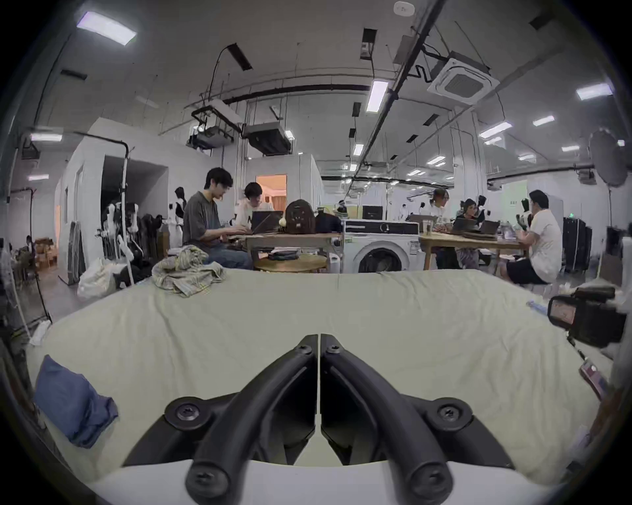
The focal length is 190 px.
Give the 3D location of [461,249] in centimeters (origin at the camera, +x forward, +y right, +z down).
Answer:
(201.4, 192.6, -5.3)

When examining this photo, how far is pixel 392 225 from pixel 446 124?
6.29 m

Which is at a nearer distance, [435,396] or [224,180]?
[435,396]

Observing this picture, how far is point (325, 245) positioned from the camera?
1532 millimetres

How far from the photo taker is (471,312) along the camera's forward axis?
0.46 m

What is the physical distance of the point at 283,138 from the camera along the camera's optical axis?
490.0cm

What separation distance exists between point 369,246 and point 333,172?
7.23 m

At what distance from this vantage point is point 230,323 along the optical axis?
459 millimetres

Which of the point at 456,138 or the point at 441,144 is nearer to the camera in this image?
the point at 456,138

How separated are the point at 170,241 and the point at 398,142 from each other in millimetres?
9228

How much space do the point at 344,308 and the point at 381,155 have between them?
8732 mm

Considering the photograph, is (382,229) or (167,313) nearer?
(167,313)

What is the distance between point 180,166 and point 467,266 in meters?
6.44

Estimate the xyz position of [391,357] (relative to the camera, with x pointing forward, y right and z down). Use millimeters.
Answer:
(335, 159, 219)

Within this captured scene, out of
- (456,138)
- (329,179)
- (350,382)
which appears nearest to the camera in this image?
(350,382)

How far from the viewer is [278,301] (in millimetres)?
618

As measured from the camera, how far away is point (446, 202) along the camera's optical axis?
6.576 feet

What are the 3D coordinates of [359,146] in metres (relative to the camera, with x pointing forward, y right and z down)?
(5.996, 1.581, -3.864)

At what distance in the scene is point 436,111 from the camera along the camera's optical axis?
458.6 cm

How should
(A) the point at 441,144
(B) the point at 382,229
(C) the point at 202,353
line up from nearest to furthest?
(C) the point at 202,353 → (B) the point at 382,229 → (A) the point at 441,144

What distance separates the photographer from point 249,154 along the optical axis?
5830 mm

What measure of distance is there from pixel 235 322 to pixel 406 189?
8657 mm

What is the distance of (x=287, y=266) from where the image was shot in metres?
1.68
